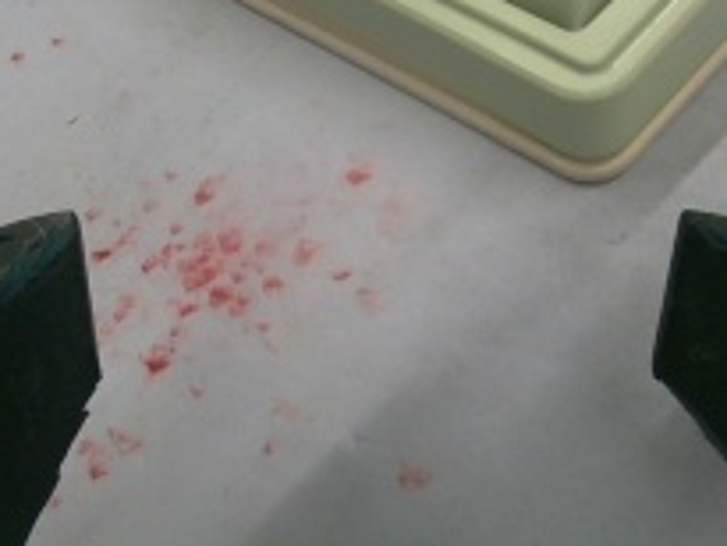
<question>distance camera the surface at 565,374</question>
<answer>Estimated at 115 mm.</answer>
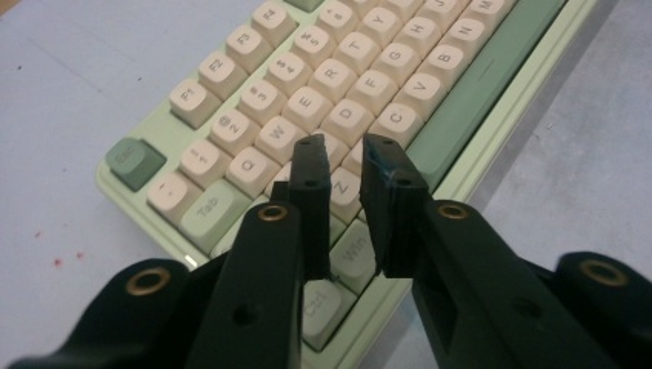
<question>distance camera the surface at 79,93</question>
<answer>Estimated at 221 mm.</answer>
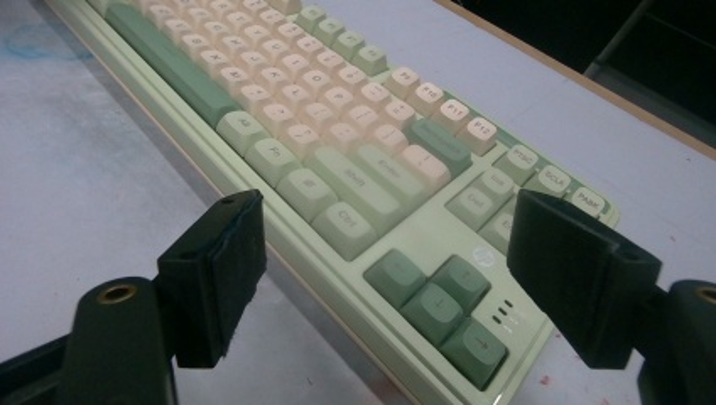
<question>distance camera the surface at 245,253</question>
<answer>Estimated at 84 mm.</answer>
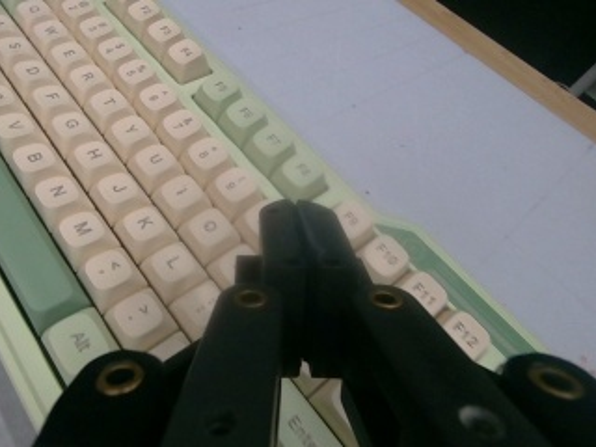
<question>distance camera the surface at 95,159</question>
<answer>Estimated at 151 mm.</answer>
